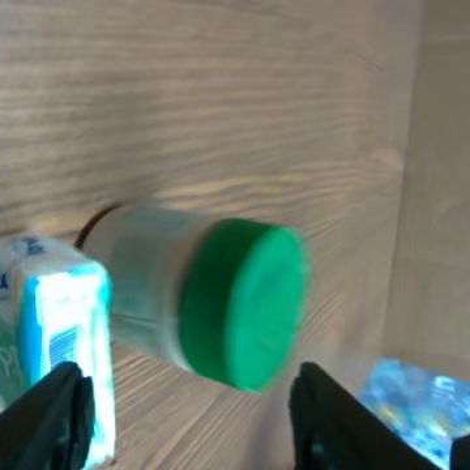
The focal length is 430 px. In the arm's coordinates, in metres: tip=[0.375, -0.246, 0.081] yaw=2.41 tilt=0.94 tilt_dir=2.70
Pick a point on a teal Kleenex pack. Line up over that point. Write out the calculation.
Teal Kleenex pack: pixel (45, 286)
Where the gripper would land: (36, 325)
Error right in the image ≈ 0.003 m
Error up in the image ≈ 0.012 m
Image right, in the arm's axes = (cos(yaw), sin(yaw)) = (cos(2.41), sin(2.41)) = (-0.744, 0.668)
Image up, in the arm's axes = (-sin(yaw), cos(yaw)) = (-0.668, -0.744)
Move = error right × image right + error up × image up = 0.003 × (-0.744, 0.668) + 0.012 × (-0.668, -0.744) = (-0.010, -0.007) m
New position = tip + move = (0.375, -0.246) + (-0.010, -0.007) = (0.365, -0.253) m
Distance to move = √((-0.010)² + (-0.007)²) = 0.012 m
Lined up already (within 0.02 m)? 0.012 < 0.02, so yes
